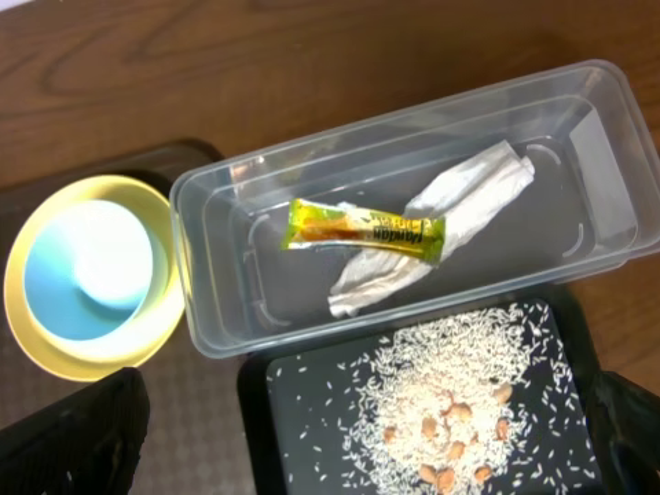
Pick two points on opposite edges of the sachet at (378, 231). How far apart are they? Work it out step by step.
Actual size: about 12.7 cm
Edges: (289, 223), (443, 238)
Apparent size = sqrt((443 - 289)^2 + (238 - 223)^2) = 155 px
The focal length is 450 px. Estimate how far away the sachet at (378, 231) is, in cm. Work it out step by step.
Distance = focal length * actual size / apparent size = 450 * 12.7 / 155 = 36.9 cm
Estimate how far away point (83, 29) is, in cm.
47.4
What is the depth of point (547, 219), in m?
0.37
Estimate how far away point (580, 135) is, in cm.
34.2
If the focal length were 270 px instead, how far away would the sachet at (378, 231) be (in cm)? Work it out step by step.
Distance = focal length * actual size / apparent size = 270 * 12.7 / 155 = 22.1 cm
